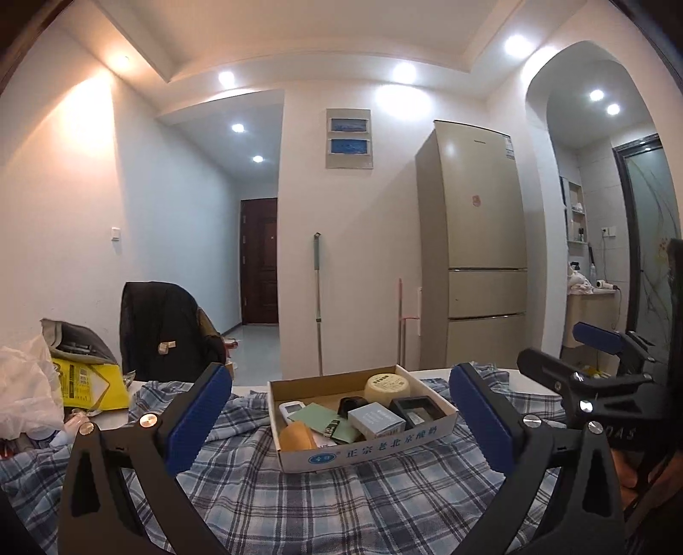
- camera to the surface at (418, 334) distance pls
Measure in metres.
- 1.722 metres
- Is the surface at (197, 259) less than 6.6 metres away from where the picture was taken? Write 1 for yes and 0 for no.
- 1
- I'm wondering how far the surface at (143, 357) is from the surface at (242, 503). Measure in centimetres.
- 134.7 centimetres
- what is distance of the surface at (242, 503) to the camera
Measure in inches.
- 7.2 inches
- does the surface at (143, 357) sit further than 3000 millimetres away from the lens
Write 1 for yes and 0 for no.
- 0
